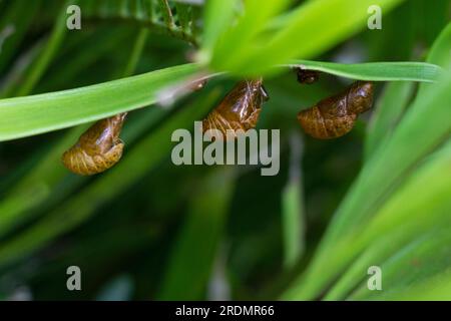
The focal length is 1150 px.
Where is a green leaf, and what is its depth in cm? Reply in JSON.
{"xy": [376, 70], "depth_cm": 25.2}
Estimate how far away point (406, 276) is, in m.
0.28
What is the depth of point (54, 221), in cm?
36.4
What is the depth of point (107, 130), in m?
0.27
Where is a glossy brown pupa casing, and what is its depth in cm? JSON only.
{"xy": [337, 111], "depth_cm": 27.9}
